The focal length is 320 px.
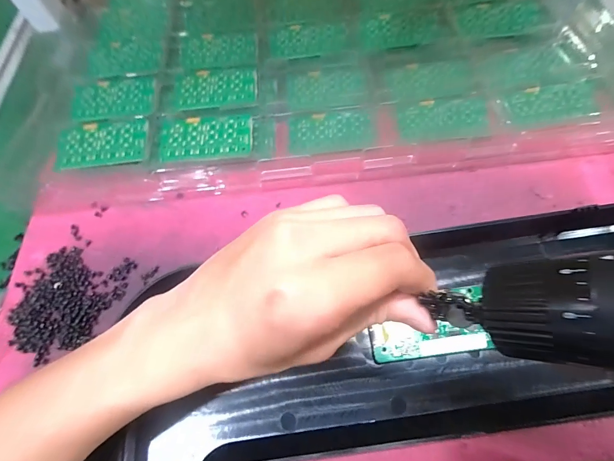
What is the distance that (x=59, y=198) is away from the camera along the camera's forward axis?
1.021 ft

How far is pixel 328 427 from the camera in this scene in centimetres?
23.2

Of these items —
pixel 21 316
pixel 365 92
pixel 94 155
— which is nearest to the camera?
pixel 21 316

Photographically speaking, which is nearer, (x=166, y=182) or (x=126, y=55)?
(x=166, y=182)

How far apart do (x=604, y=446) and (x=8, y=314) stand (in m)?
0.472

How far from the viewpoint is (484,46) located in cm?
36.9

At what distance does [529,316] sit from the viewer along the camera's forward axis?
0.316ft

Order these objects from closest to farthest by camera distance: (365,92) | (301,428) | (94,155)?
(301,428)
(94,155)
(365,92)

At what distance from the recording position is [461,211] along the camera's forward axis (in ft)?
0.980

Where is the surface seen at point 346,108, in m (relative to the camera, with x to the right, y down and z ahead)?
(0.044, -0.134, 0.346)

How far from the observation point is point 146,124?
1.076 ft

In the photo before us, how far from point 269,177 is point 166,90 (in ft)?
0.537

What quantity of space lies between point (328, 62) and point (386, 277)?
1.112 feet

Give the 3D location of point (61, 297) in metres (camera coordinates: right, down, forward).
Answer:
(-0.215, 0.058, 0.277)

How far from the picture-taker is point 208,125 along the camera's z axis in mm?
323

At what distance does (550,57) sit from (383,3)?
208 mm

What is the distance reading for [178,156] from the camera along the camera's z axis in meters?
0.317

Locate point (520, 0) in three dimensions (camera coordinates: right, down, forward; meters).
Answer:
(0.262, -0.282, 0.386)

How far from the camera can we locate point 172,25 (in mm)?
407

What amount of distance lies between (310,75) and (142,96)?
0.191 meters

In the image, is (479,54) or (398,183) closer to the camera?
(398,183)

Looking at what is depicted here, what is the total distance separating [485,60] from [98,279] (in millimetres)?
468

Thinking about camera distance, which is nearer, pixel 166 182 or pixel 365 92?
pixel 166 182
